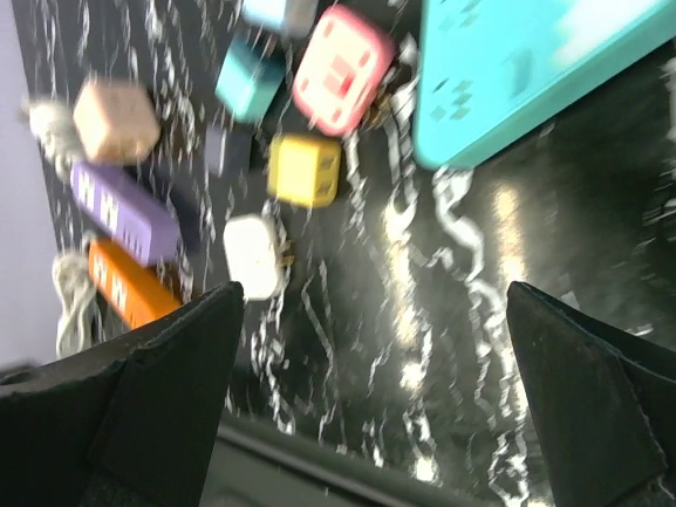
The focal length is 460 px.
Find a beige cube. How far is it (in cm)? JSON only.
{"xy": [113, 114], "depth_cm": 43.1}
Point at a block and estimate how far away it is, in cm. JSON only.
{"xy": [347, 59], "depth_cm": 28.0}
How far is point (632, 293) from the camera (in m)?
0.22
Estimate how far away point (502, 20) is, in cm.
19.5
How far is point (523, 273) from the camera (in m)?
0.25
